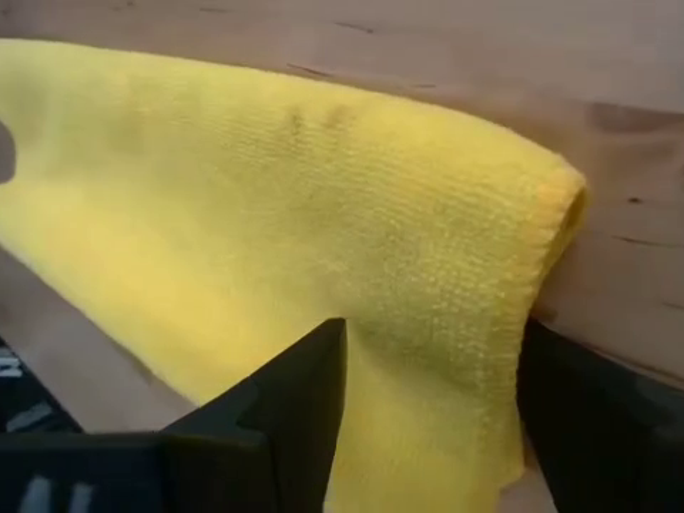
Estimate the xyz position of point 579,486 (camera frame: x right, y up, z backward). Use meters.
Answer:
(0.039, -0.038, -0.072)

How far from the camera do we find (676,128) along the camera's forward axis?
2.76 inches

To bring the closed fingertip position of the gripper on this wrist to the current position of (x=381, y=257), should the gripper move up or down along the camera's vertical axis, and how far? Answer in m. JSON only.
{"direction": "up", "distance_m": 0.019}

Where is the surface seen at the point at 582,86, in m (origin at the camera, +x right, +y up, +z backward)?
(0.043, 0.030, -0.078)

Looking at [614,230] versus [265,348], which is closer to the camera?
[614,230]

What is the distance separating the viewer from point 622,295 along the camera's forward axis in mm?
81

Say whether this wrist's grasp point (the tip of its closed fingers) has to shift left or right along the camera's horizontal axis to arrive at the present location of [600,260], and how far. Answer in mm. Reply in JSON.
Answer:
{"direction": "right", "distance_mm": 27}

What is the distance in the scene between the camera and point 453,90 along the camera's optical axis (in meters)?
0.096

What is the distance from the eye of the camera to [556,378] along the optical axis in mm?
79

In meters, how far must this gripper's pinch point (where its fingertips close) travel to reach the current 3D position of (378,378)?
0.018

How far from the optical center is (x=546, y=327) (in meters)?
0.093

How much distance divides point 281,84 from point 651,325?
4.05 inches

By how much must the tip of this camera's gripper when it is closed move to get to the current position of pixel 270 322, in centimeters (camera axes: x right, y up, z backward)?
(-4.3, -0.1, -3.4)

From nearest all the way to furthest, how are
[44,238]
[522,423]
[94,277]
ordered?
[522,423] < [94,277] < [44,238]

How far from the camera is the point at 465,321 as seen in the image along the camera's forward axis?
0.092 m

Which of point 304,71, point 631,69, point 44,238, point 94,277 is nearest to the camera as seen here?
point 631,69

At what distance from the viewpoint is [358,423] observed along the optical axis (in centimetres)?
12.1

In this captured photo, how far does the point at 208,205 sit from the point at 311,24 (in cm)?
6.7

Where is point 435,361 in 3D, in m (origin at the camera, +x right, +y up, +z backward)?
(0.021, -0.023, -0.100)

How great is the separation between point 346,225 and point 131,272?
111mm

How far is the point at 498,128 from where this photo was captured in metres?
0.090

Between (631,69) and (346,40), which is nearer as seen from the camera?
(631,69)

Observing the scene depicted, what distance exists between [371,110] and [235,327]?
83 millimetres

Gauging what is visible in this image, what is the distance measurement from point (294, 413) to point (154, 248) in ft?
0.440

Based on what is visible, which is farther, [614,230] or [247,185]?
[247,185]

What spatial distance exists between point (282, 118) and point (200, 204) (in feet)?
0.175

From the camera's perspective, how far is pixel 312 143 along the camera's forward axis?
0.115 meters
